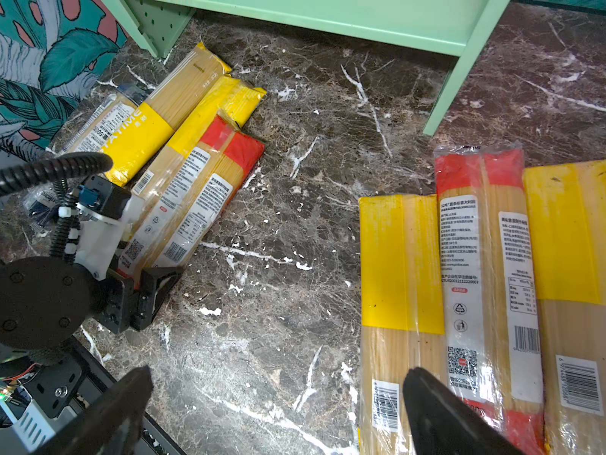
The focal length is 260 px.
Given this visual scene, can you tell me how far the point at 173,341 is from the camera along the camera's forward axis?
31.8 cm

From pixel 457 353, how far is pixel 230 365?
24.6cm

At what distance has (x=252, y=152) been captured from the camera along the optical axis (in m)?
0.362

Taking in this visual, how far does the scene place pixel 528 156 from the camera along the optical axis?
34.0 centimetres

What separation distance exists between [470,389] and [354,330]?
0.368 ft

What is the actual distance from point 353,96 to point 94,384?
52.9cm

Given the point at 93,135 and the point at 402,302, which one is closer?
the point at 402,302

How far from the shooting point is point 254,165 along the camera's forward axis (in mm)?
382

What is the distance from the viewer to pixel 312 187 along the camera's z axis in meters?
0.360

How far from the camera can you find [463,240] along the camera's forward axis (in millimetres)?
290

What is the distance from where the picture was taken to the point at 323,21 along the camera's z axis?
0.896 feet

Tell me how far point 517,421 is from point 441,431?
246 millimetres

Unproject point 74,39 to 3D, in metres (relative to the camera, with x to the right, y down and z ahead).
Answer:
(-0.461, -0.355, 0.476)

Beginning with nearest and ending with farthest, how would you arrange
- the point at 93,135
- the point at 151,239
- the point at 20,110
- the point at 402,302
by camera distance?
the point at 402,302, the point at 151,239, the point at 93,135, the point at 20,110

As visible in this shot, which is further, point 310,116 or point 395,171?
point 310,116

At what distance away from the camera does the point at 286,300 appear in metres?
0.318

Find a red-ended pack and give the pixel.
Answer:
[199, 197]

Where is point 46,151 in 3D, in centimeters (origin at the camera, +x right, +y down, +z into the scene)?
(-50.4, -14.1, 45.0)
